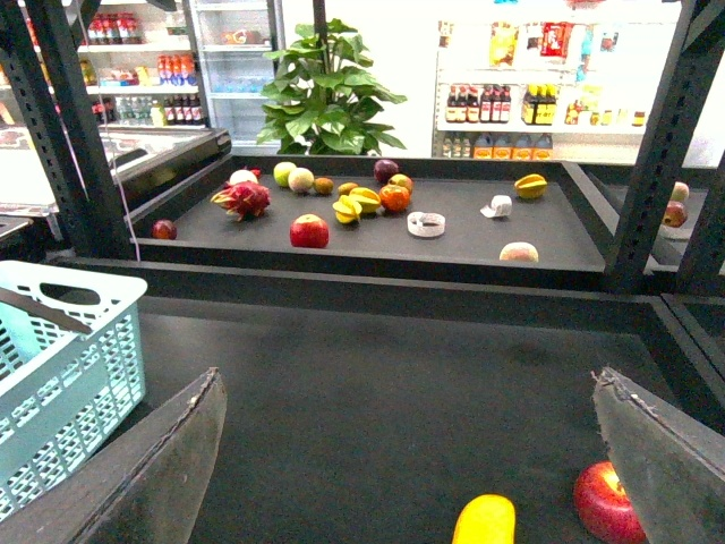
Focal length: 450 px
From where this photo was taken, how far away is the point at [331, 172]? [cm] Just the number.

159.6

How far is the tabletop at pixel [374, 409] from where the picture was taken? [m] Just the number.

0.655

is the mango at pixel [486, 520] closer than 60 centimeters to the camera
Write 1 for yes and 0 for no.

1

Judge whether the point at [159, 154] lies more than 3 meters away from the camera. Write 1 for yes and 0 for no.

0

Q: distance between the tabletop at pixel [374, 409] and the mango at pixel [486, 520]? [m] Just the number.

0.229

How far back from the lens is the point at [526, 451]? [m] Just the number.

0.589

